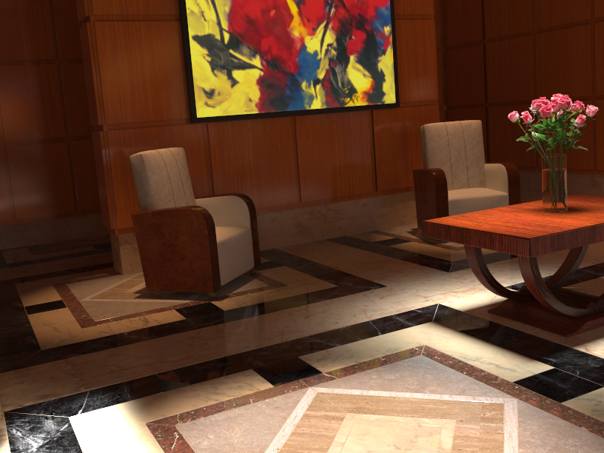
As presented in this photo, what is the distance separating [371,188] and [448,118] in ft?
11.6

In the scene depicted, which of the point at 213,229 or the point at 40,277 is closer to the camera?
the point at 213,229

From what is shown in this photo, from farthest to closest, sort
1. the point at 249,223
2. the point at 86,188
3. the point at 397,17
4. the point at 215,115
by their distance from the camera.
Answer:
the point at 86,188, the point at 397,17, the point at 215,115, the point at 249,223

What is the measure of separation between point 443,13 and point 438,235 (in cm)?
642

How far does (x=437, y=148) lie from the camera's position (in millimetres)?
5744

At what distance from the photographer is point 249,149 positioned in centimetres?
545

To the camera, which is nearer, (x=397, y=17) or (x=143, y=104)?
(x=143, y=104)

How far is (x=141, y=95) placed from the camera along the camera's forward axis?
499 cm

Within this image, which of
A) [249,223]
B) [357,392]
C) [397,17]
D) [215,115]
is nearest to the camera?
[357,392]

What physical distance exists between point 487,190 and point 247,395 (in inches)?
137

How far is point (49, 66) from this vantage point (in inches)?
263

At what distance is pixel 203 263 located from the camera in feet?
13.8

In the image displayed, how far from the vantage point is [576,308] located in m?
3.18

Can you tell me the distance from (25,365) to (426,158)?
3751 mm

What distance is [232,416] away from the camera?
254 cm

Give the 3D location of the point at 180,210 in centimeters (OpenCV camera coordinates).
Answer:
(-77, -10, 419)

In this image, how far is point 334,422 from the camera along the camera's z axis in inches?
95.8

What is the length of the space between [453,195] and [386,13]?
177 cm

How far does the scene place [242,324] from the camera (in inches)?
144

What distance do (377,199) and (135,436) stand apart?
13.4 feet

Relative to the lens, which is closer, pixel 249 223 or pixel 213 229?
pixel 213 229

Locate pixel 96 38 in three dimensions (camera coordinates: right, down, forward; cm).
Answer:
(-151, -139, 478)

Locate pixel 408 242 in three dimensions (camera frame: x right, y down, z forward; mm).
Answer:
(893, 133, 5529)
